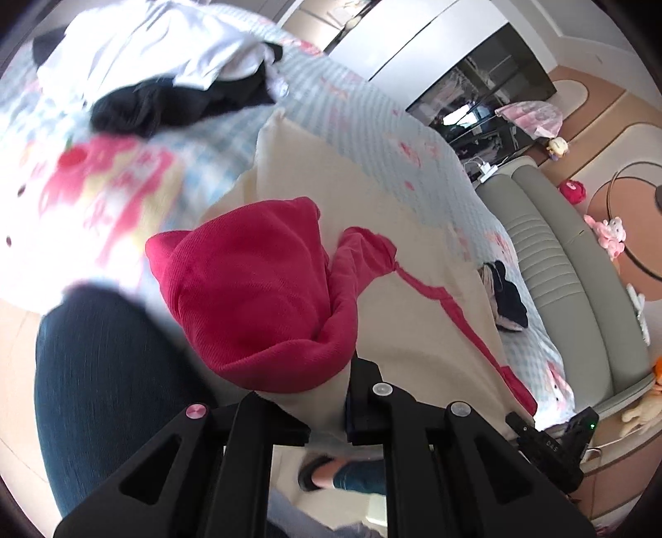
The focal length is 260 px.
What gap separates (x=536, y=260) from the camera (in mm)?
914

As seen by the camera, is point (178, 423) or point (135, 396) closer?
point (178, 423)

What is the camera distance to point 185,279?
7.7 centimetres

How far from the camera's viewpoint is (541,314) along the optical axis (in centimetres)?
78.3

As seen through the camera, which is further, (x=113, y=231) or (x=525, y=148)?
(x=525, y=148)

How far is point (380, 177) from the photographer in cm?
52.0

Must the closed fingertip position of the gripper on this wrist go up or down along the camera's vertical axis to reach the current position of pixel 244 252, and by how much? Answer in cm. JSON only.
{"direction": "up", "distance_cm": 4.3}

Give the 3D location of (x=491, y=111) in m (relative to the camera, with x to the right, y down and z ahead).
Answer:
(1.544, -1.532, 1.669)

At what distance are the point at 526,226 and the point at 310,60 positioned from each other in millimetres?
1303

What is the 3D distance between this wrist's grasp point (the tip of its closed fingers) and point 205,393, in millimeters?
88

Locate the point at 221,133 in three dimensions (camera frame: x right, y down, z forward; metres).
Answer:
(-0.136, -0.184, 0.276)

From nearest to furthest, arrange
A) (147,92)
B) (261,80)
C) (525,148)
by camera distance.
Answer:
(147,92) → (261,80) → (525,148)

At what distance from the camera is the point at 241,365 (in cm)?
6.9

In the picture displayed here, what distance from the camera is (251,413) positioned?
6.8cm

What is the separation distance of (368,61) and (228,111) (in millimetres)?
2057

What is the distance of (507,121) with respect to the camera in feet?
5.16

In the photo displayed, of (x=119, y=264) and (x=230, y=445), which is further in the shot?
(x=119, y=264)

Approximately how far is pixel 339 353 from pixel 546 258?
4.256 feet

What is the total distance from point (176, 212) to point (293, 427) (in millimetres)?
162

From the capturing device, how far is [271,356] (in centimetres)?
7.0

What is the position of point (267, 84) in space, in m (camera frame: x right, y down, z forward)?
(-0.124, -0.404, 0.424)

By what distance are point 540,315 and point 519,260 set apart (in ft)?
1.04

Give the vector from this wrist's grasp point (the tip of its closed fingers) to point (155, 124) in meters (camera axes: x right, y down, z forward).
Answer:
(-0.162, -0.178, 0.042)

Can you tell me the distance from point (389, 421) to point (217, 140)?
1.063 ft

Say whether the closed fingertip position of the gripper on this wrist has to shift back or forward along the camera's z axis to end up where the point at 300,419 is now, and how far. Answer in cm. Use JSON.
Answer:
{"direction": "back", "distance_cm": 5.8}

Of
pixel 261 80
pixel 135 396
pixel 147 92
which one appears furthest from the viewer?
pixel 261 80

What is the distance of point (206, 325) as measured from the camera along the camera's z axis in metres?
0.07
